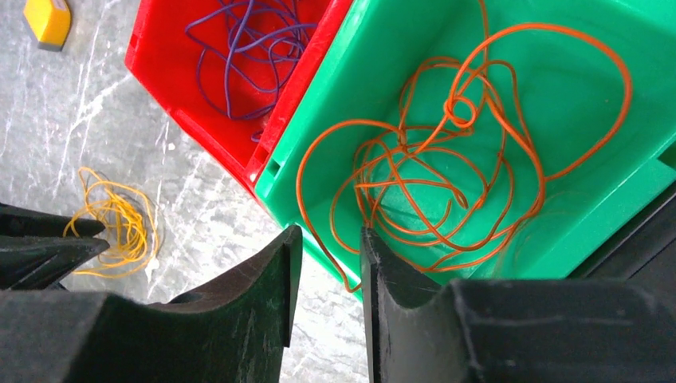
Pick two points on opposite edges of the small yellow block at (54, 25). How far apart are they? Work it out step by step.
True size: about 4.0 cm
Edges: (29, 25), (70, 25)
Size in pixels = 70 - 29 = 41 px
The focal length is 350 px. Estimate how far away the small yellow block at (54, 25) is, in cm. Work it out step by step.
Distance from the camera = focal length * true size / size in pixels = 350 * 4.0 / 41 = 34.1 cm
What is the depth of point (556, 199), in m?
0.158
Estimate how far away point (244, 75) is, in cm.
23.8
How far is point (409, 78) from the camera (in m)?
0.200
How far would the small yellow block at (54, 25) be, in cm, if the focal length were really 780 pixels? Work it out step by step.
Distance from the camera = focal length * true size / size in pixels = 780 * 4.0 / 41 = 76.1 cm
